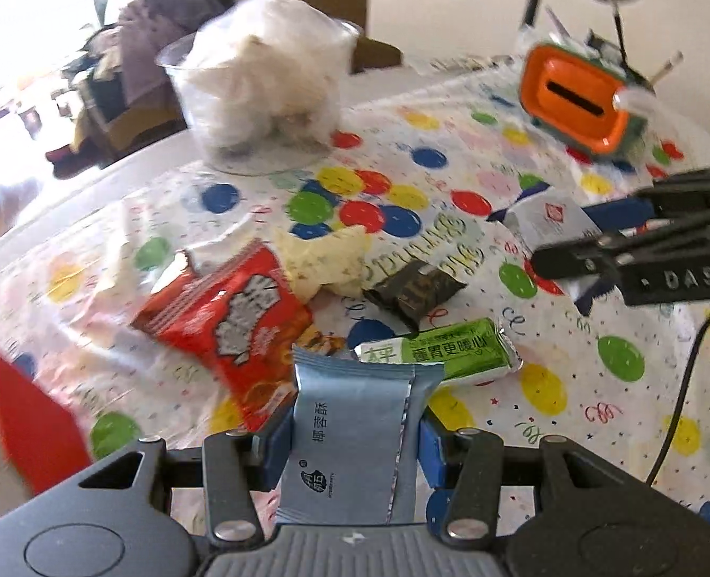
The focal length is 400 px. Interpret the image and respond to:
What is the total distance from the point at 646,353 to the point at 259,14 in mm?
491

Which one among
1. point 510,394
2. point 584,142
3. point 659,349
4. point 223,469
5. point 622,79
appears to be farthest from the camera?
point 584,142

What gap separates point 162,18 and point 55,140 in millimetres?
1213

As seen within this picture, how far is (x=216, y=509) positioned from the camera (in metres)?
0.06

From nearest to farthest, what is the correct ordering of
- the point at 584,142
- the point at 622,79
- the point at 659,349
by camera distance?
the point at 659,349, the point at 622,79, the point at 584,142

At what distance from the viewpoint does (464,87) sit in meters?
0.62

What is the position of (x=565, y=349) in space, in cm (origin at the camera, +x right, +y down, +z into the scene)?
(17.5, 4.8, 29.4)

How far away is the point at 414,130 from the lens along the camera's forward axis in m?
0.51

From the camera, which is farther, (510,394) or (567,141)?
(567,141)

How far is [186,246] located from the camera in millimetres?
359

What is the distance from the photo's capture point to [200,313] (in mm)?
242

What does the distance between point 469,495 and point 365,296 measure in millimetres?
252

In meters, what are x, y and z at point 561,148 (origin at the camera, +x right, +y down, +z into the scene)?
(0.306, -0.214, 0.510)

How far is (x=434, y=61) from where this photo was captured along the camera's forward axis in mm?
710

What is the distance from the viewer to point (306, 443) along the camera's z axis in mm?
134

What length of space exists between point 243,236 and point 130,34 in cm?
164.3

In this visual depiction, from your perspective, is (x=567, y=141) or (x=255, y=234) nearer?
(x=255, y=234)

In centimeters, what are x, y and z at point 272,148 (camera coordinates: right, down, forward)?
(-9.9, -17.1, 45.7)

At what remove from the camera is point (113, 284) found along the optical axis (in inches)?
12.92

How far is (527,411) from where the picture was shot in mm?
260

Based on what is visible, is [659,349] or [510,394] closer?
[510,394]

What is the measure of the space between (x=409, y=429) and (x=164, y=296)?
8.45 inches

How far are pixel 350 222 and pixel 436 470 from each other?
0.30m
